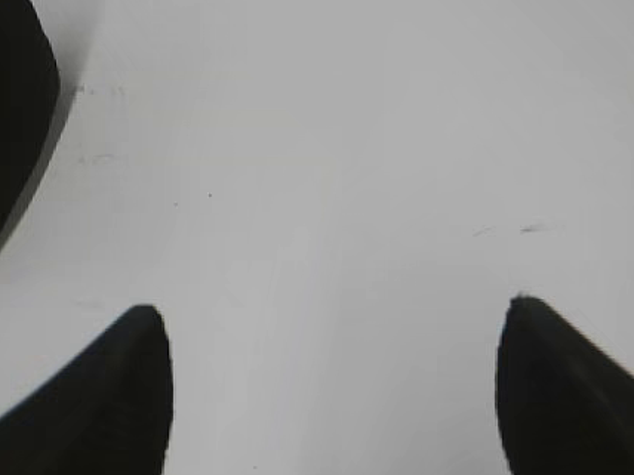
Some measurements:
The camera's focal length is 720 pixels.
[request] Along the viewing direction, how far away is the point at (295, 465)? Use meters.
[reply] 0.340 meters
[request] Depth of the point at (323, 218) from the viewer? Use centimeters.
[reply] 41.4 centimeters
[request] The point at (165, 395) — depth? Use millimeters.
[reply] 117 millimeters
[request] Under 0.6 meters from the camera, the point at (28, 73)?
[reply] Yep
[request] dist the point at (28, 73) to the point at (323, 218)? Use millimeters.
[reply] 183 millimeters
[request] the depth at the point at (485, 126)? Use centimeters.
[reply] 44.9 centimeters
